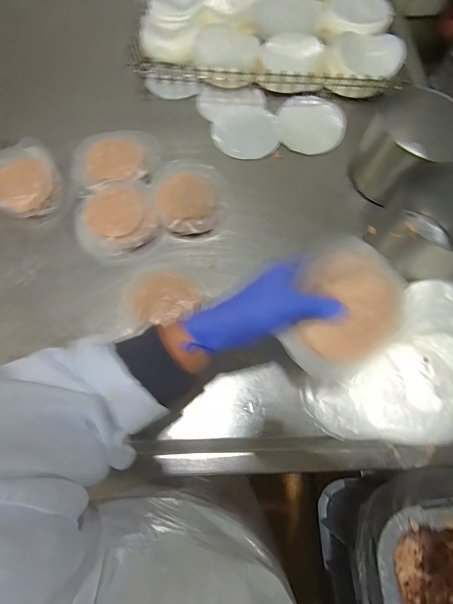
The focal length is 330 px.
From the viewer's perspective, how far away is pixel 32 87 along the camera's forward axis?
2.947 ft

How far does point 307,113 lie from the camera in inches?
23.74

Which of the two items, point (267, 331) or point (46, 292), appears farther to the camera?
point (46, 292)

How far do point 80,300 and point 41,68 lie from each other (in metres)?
0.81

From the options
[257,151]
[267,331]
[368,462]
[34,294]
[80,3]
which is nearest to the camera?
[267,331]

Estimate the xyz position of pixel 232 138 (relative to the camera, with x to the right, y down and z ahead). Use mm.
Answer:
(10, -294, 593)

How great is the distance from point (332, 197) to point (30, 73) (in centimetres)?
90.6

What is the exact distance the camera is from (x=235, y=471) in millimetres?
406

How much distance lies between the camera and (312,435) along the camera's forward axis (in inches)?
16.58

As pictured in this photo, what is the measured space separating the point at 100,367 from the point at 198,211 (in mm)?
297

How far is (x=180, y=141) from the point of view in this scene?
0.59 metres

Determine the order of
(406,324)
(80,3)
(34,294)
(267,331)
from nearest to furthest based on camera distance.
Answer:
(267,331) < (406,324) < (34,294) < (80,3)

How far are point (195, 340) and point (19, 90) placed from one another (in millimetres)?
1011

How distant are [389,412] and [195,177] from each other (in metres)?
0.44

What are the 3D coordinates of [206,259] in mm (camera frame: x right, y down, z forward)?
(-31, -65, 508)

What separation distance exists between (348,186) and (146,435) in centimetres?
50.6

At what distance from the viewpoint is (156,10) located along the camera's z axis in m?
0.69

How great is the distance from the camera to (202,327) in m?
0.31

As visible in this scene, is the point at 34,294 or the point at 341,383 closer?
the point at 341,383

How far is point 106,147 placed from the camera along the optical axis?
0.54 metres

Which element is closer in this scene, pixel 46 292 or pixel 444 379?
pixel 444 379

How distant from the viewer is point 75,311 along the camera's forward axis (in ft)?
1.59

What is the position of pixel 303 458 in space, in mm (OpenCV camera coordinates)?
(94, 190, 400)
